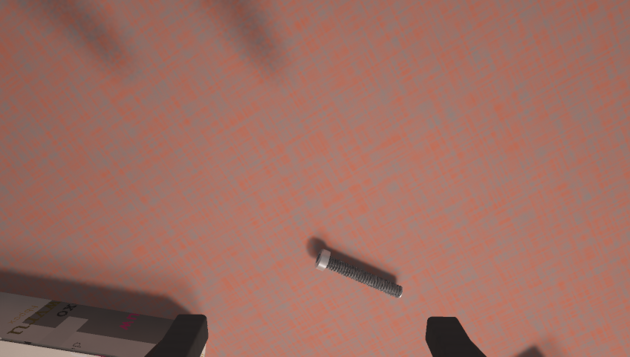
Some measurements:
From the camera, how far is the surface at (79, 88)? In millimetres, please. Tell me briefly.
183 millimeters.
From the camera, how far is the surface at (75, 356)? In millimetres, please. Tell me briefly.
183 millimeters.
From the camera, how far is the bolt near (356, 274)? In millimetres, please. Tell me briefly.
195 millimeters.
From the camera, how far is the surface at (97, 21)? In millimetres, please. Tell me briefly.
175 millimeters.
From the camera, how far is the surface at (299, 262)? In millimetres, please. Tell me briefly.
205 millimeters.
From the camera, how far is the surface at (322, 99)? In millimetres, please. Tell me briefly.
181 millimeters.
